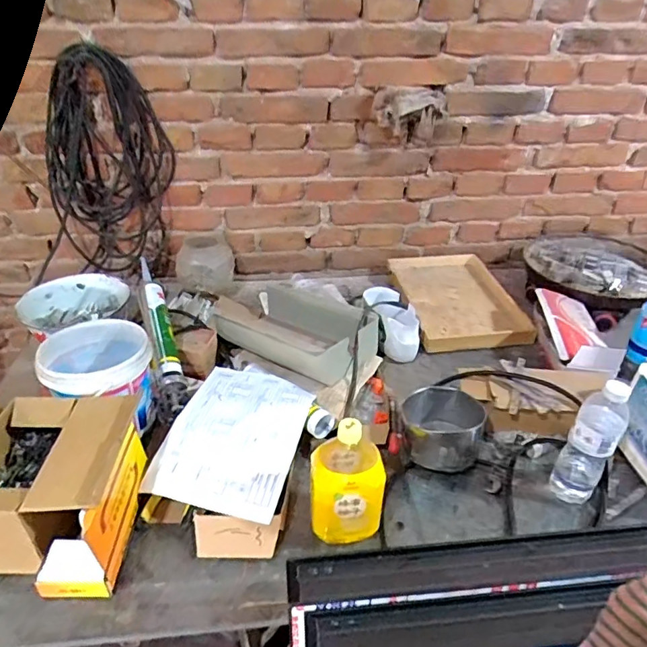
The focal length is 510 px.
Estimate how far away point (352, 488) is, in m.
0.655
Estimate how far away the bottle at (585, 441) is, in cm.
73.6
